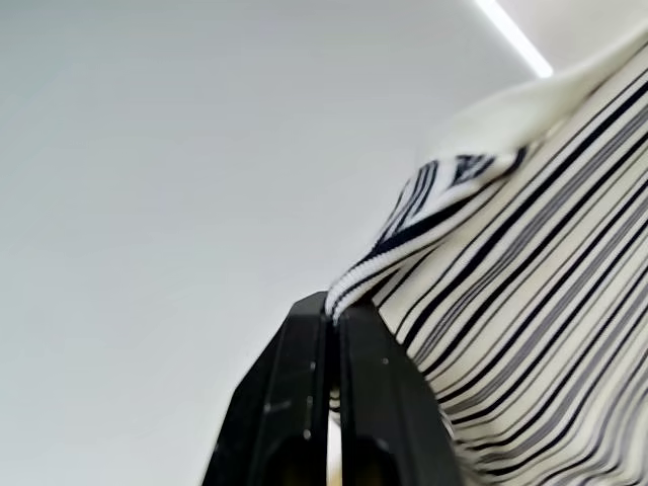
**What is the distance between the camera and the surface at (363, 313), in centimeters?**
Its depth is about 7.9 cm.

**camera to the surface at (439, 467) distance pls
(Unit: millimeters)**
Maybe 51 mm.

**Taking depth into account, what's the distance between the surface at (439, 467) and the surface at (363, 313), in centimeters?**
Around 3.6 cm, point to point.

